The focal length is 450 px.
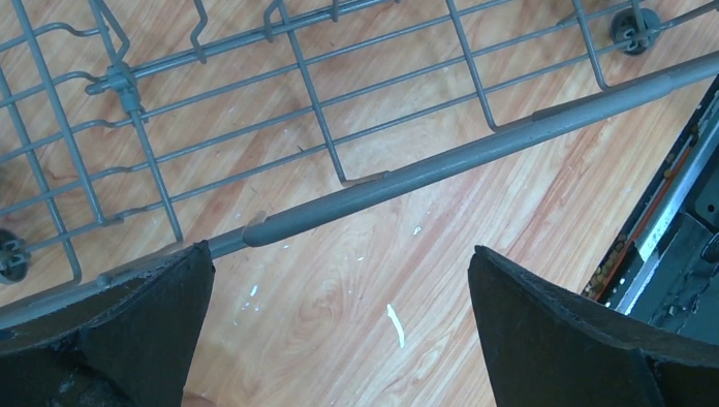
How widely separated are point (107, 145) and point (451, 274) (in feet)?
0.86

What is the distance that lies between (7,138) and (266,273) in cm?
19.5

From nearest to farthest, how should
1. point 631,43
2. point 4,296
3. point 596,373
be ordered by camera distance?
point 596,373 < point 4,296 < point 631,43

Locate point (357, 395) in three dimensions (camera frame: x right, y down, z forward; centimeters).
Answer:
(-0.1, 14.0, 32.6)

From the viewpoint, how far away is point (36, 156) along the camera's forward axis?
29.1 cm

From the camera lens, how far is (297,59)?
0.31 metres

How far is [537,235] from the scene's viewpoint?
1.134ft

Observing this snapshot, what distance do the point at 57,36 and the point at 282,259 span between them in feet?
0.71

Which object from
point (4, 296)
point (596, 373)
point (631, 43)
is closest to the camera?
point (596, 373)

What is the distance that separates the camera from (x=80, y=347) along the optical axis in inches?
2.82

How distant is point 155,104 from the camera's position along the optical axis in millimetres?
303

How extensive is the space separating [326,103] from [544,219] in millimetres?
187

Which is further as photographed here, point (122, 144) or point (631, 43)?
point (631, 43)

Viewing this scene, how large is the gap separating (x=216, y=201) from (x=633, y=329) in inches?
10.73

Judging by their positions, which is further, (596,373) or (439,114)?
(439,114)

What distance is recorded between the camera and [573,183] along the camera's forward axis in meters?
0.35

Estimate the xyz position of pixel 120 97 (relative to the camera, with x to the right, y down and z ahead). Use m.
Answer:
(-0.160, -0.071, 0.291)

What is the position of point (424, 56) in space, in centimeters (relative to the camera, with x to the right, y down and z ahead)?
(4.8, -10.9, 33.1)

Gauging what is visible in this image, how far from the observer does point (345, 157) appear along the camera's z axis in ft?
1.06

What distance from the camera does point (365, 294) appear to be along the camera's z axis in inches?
12.82

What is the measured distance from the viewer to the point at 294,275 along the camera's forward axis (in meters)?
0.32

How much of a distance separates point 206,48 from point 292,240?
14.6 centimetres

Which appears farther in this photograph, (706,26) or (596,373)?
(706,26)
